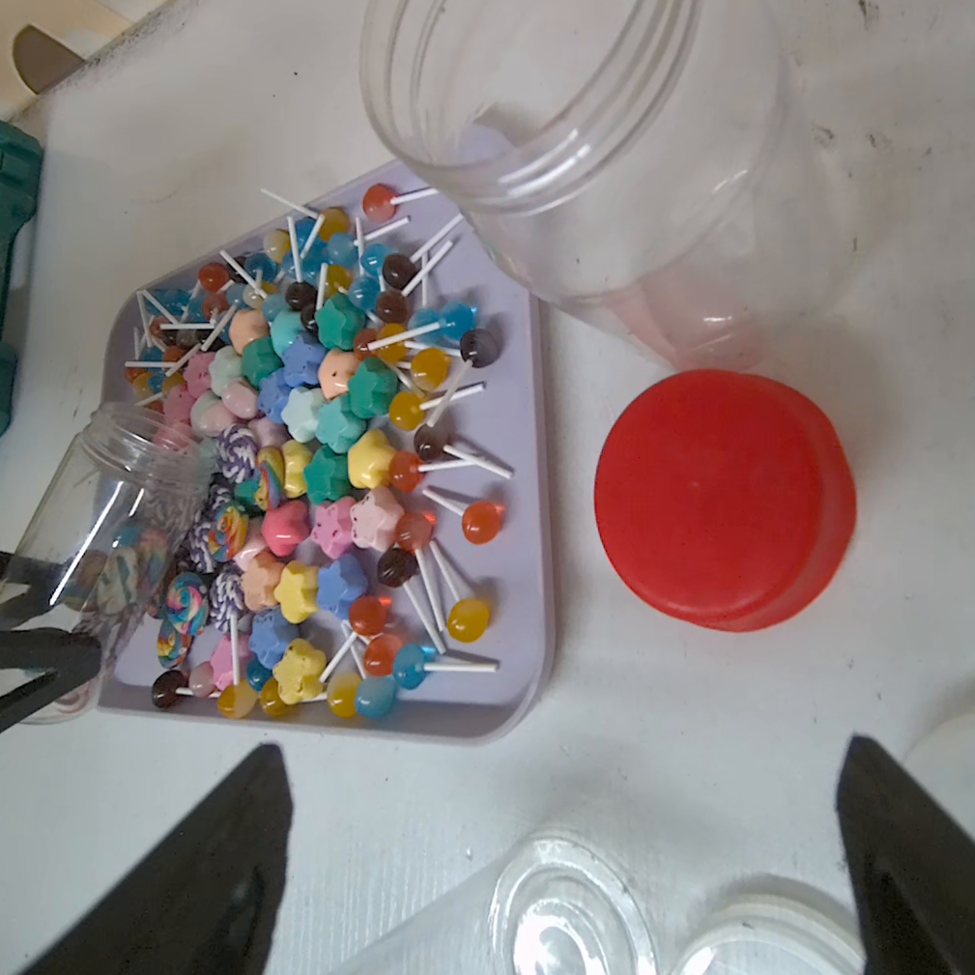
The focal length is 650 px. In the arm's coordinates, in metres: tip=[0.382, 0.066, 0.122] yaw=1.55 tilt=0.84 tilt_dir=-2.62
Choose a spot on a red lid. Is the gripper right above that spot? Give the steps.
Red lid: pixel (721, 468)
Where the gripper would land: (743, 683)
Offset right in the image ≈ 0.006 m, ignoring height (the point only appears left of the landing spot because of the viewpoint)
Offset up in the image ≈ 0.054 m
Image right, in the arm's axes = (cos(yaw), sin(yaw)) = (cos(1.55), sin(1.55)) = (0.021, 1.000)
Image up, in the arm's axes = (-sin(yaw), cos(yaw)) = (-1.000, 0.021)
Move = offset right × image right + offset up × image up = 0.006 × (0.021, 1.000) + 0.054 × (-1.000, 0.021) = (-0.054, 0.007) m
Target = tip + move = (0.382, 0.066) + (-0.054, 0.007) = (0.328, 0.073) m
Distance to move = √((-0.054)² + 0.007²) = 0.054 m
Lined up (within 0.02 m)? 0.054 ≥ 0.02, so no
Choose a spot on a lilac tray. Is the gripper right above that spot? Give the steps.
Lilac tray: pixel (464, 705)
Where the gripper would land: (743, 683)
Offset right in the image ≈ -0.100 m
Offset up in the image ≈ -0.014 m
Image right, in the arm's axes = (cos(yaw), sin(yaw)) = (cos(1.55), sin(1.55)) = (0.021, 1.000)
Image up, in the arm's axes = (-sin(yaw), cos(yaw)) = (-1.000, 0.021)
Move = offset right × image right + offset up × image up = -0.100 × (0.021, 1.000) + (-0.014) × (-1.000, 0.021) = (0.012, -0.100) m
Target = tip + move = (0.382, 0.066) + (0.012, -0.100) = (0.394, -0.034) m
Distance to move = √(0.012² + (-0.100)²) = 0.101 m
Lined up (within 0.02 m)? 0.101 ≥ 0.02, so no
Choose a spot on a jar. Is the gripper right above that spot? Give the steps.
Jar: pixel (83, 581)
Where the gripper would land: (743, 683)
Offset right in the image ≈ -0.279 m
Offset up in the image ≈ 0.025 m
Image right, in the arm's axes = (cos(yaw), sin(yaw)) = (cos(1.55), sin(1.55)) = (0.021, 1.000)
Image up, in the arm's axes = (-sin(yaw), cos(yaw)) = (-1.000, 0.021)
Move = offset right × image right + offset up × image up = -0.279 × (0.021, 1.000) + 0.025 × (-1.000, 0.021) = (-0.031, -0.278) m
Target = tip + move = (0.382, 0.066) + (-0.031, -0.278) = (0.351, -0.212) m
Distance to move = √((-0.031)² + (-0.278)²) = 0.280 m
Lined up (within 0.02 m)? 0.280 ≥ 0.02, so no
